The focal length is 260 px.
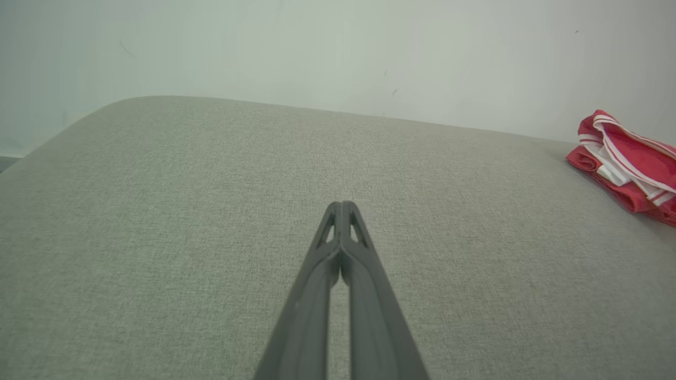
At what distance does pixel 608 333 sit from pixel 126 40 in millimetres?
793

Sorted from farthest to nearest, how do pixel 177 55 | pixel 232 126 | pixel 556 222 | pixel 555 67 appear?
pixel 555 67
pixel 177 55
pixel 232 126
pixel 556 222

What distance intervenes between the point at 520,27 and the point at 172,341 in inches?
29.69

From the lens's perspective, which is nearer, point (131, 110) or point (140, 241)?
point (140, 241)

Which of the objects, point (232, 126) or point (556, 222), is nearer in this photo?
point (556, 222)

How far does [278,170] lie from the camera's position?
25.8 centimetres

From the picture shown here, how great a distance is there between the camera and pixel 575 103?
0.64 meters

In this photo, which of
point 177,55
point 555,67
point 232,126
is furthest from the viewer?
point 555,67

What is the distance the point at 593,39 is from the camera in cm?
54.8

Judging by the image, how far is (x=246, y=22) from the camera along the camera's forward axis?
0.49 metres

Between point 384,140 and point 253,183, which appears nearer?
point 253,183

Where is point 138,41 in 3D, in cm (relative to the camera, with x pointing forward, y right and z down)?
(49.3, -38.7, -28.0)

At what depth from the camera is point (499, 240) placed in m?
0.22

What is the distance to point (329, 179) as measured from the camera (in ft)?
0.84

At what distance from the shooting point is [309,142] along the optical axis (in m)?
0.31

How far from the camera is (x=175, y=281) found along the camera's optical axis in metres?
0.16

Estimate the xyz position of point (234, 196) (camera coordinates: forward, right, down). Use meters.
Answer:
(0.223, -0.086, 0.012)

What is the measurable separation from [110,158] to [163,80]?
375mm

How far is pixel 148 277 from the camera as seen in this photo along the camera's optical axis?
162 millimetres

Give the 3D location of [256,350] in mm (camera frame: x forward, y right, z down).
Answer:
(143, -43, 94)

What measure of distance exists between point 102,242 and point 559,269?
356 millimetres

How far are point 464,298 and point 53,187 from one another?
0.35 m

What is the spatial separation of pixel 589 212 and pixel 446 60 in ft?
1.37
